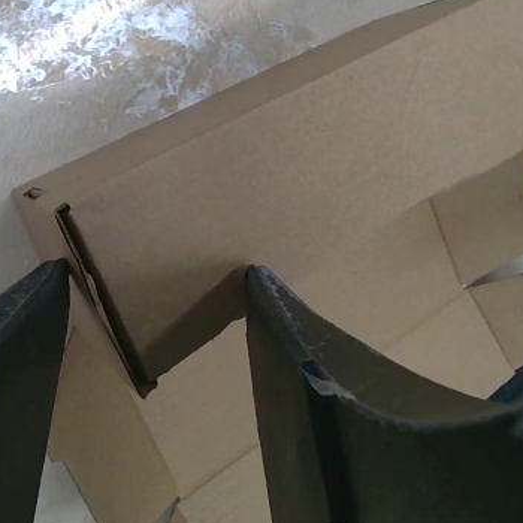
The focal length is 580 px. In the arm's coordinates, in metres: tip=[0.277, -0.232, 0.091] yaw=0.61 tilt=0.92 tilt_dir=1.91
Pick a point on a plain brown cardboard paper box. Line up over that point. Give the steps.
Plain brown cardboard paper box: pixel (313, 169)
Going straight down, the gripper lands at: (155, 274)
Gap right in the picture ≈ 0.041 m
Gap up in the picture ≈ 0.027 m
Picture right, in the arm's axes = (cos(yaw), sin(yaw)) = (cos(0.61), sin(0.61)) = (0.820, 0.573)
Picture up, in the arm's axes = (-sin(yaw), cos(yaw)) = (-0.573, 0.820)
Move = gap right × picture right + gap up × picture up = 0.041 × (0.820, 0.573) + 0.027 × (-0.573, 0.820) = (0.018, 0.046) m
New position = tip + move = (0.277, -0.232) + (0.018, 0.046) = (0.295, -0.186) m
Length of the move = √(0.018² + 0.046²) = 0.049 m
Already lined up (within 0.02 m)? 0.049 ≥ 0.02, so no
